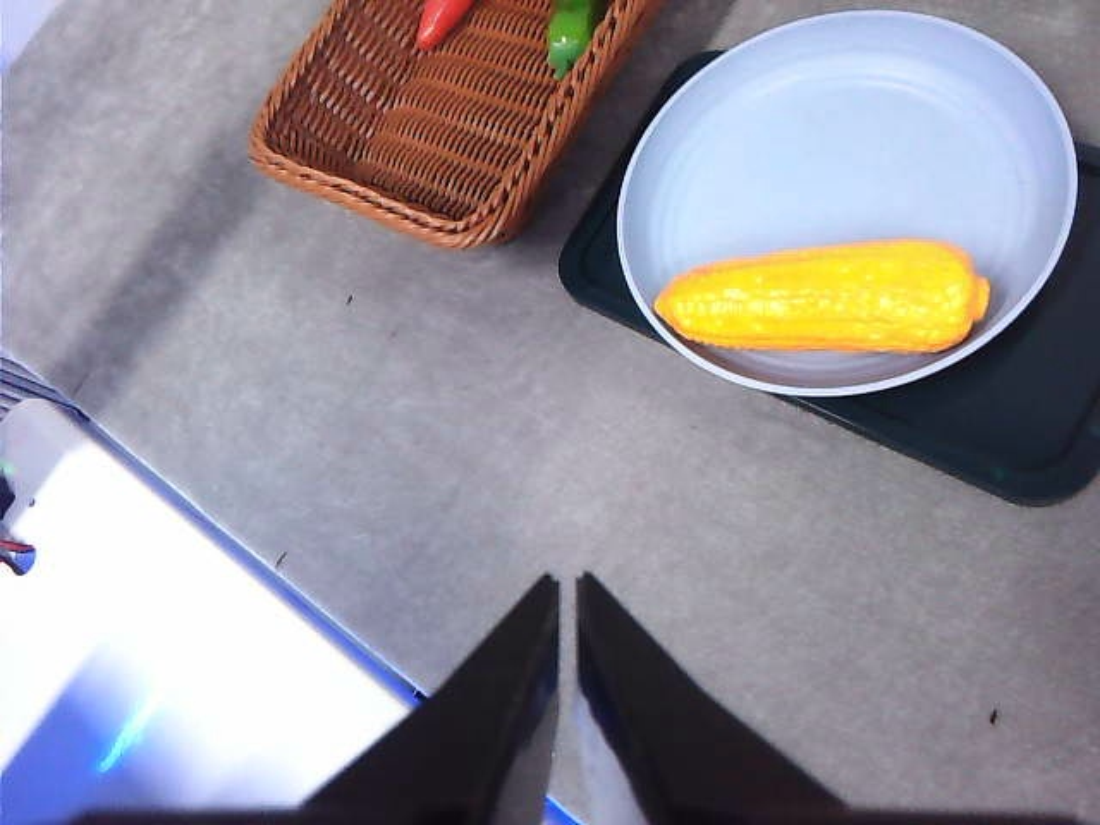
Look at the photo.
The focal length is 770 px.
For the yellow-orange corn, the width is 4.3 cm.
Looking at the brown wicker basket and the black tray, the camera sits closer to the black tray.
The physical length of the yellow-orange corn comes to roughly 13.5 cm.
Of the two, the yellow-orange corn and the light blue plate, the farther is the light blue plate.
